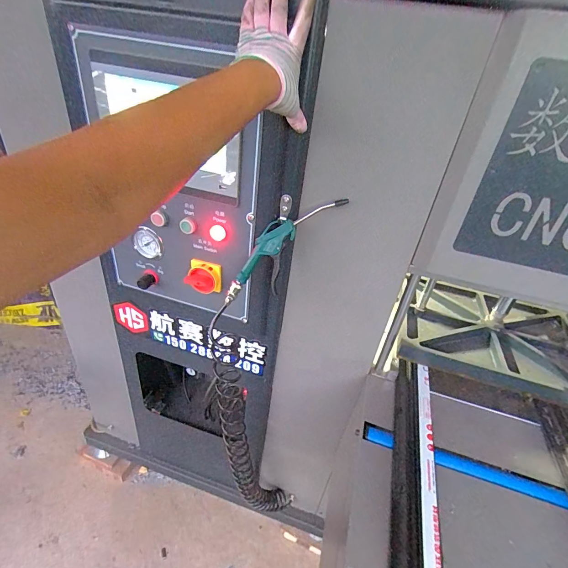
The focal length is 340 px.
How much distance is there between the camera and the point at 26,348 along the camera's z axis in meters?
1.92

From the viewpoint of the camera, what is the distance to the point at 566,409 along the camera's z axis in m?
0.68

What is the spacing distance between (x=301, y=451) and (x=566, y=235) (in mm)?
908

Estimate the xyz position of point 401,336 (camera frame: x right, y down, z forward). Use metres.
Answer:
(0.254, 0.113, 0.733)

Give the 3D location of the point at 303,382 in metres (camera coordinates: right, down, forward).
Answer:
(0.050, 0.249, 0.857)

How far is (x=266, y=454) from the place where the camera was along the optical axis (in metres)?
1.11

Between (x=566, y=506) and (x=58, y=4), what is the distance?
1.19 meters

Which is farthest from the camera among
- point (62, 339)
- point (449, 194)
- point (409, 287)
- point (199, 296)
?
point (62, 339)

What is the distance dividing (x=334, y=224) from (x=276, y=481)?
96.8cm

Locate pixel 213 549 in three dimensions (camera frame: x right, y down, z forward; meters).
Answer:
(-0.264, 1.001, 1.274)

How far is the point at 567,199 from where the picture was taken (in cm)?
47.9

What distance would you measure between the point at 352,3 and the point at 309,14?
66 millimetres

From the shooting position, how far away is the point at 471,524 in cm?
54.1

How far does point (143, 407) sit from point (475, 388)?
100.2 cm

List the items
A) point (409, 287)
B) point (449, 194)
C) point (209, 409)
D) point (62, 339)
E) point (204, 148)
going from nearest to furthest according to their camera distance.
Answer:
point (204, 148) < point (449, 194) < point (409, 287) < point (209, 409) < point (62, 339)

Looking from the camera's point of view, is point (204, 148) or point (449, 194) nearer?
point (204, 148)

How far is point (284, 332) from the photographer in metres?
0.80

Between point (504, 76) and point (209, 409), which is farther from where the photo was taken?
point (209, 409)

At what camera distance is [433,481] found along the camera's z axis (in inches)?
20.78

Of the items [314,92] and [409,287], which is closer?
[314,92]

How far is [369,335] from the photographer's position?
0.76m

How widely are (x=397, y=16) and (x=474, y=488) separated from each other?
0.76 m

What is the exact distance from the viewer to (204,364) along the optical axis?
35.81 inches
